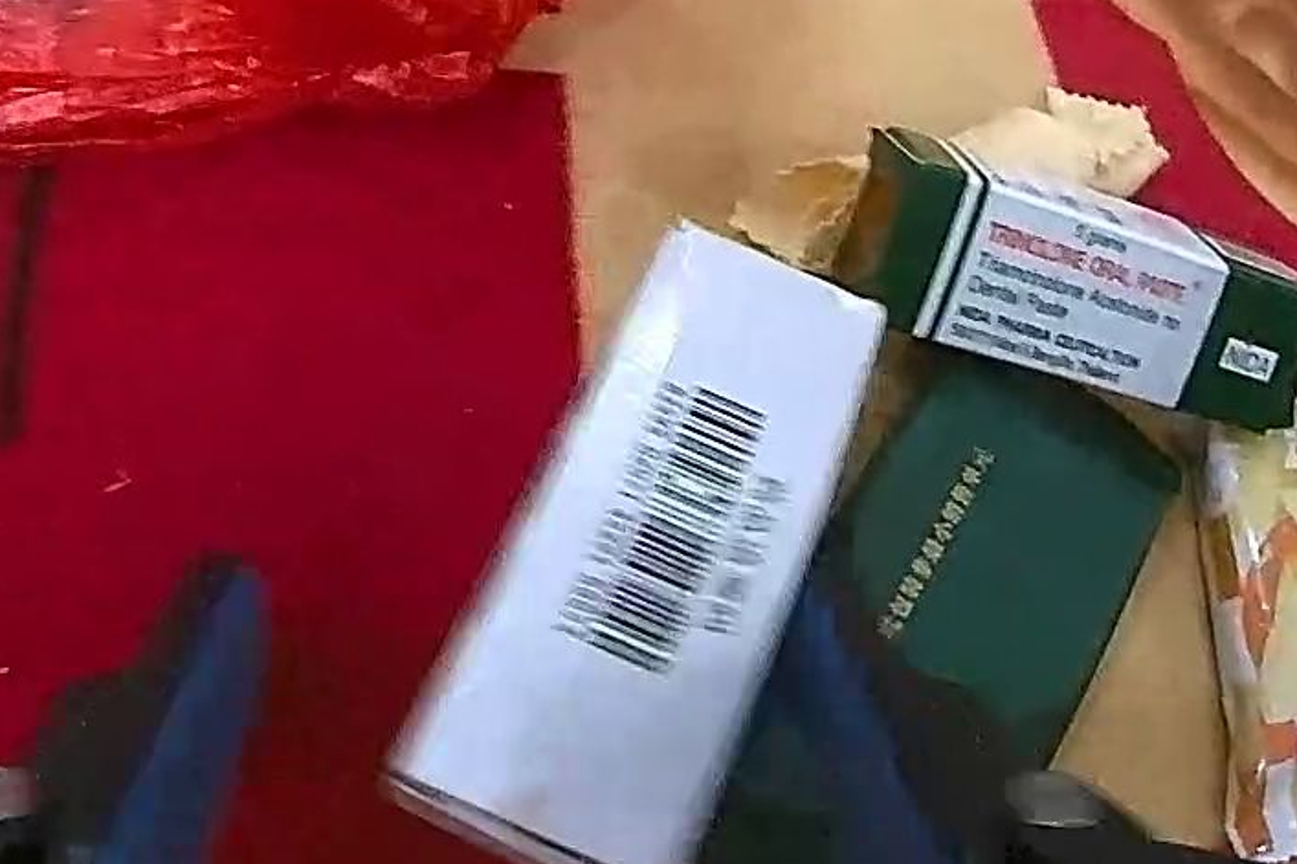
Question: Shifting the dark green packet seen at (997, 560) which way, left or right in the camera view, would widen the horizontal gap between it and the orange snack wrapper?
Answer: Left

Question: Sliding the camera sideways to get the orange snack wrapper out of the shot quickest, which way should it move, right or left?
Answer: Left

